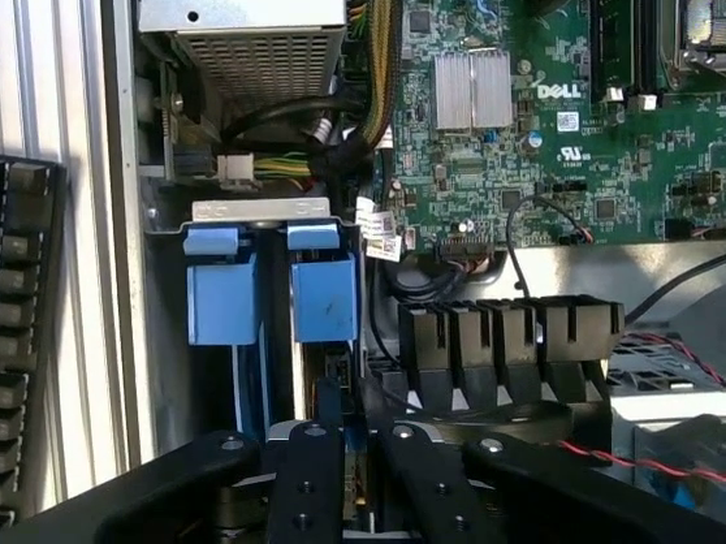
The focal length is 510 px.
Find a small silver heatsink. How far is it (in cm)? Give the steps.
Position in the image: (472, 81)
Opposite edges: (434, 94), (510, 91)
Apparent size = √((510 − 434)² + (94 − 91)²) = 76 px
Physical size ≈ 4.2 cm
Depth = focal length × physical size / apparent size = 510 × 4.2 / 76 = 28.2 cm
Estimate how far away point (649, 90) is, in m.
0.290
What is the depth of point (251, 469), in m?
0.099
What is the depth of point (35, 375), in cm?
30.9
